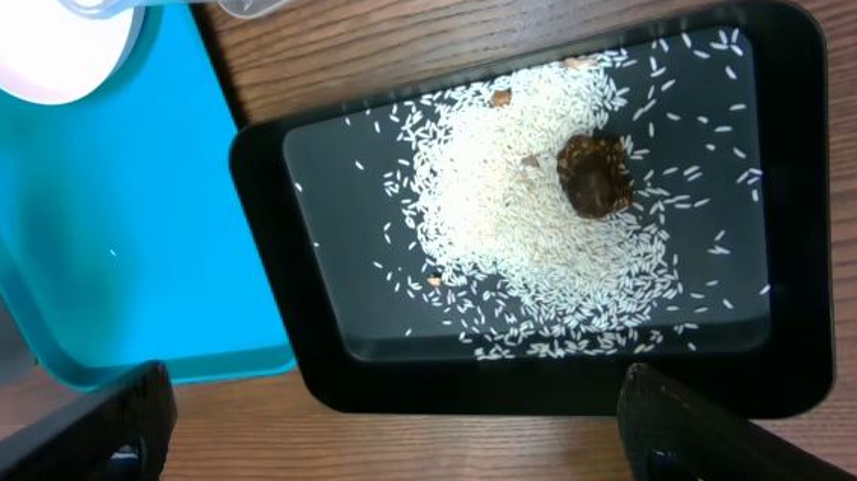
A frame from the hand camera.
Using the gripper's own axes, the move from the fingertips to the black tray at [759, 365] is 18cm to the right, 10cm down and 12cm forward.
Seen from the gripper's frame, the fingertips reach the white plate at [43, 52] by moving 24cm to the left, 3cm up and 28cm forward.
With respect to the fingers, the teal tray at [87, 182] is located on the left.
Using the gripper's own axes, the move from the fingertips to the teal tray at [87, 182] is 24cm to the left, 6cm down and 27cm forward.
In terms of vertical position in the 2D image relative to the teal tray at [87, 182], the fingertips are further down.
